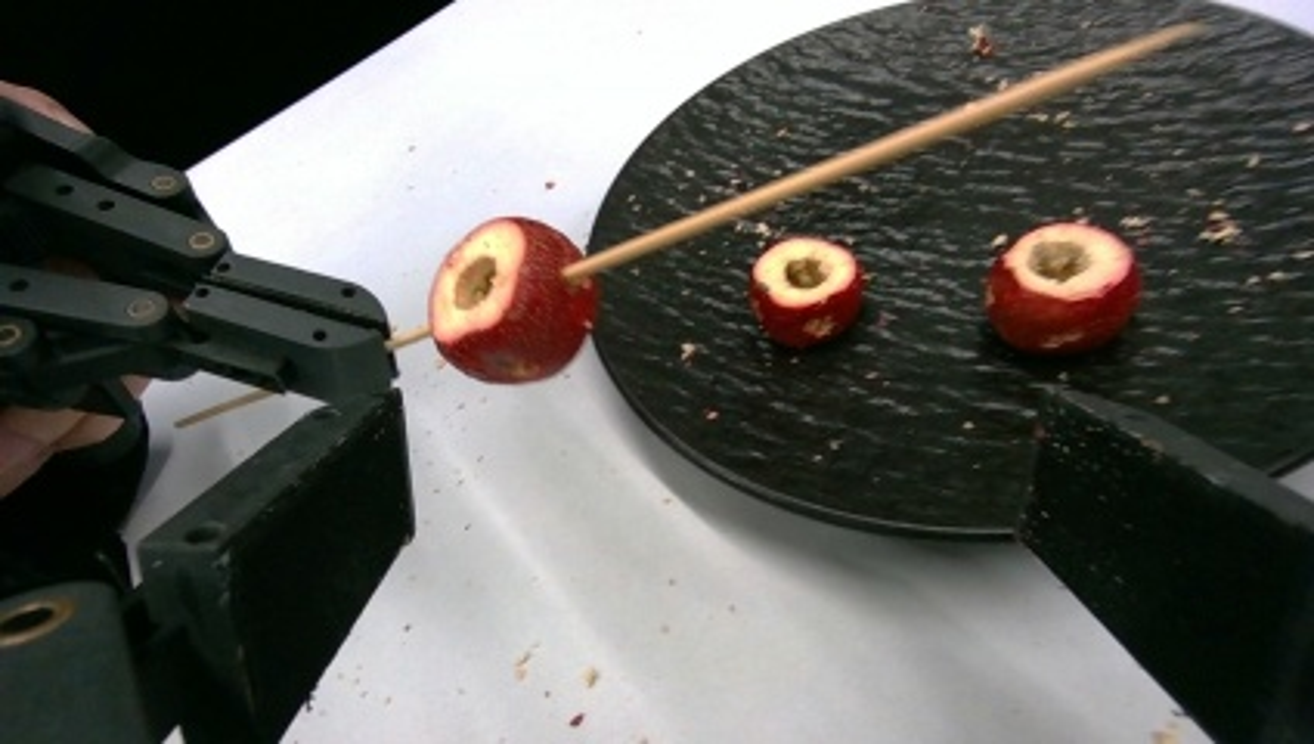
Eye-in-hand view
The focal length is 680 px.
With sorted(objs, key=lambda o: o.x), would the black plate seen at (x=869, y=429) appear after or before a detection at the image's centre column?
after
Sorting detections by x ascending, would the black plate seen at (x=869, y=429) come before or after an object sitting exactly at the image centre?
after
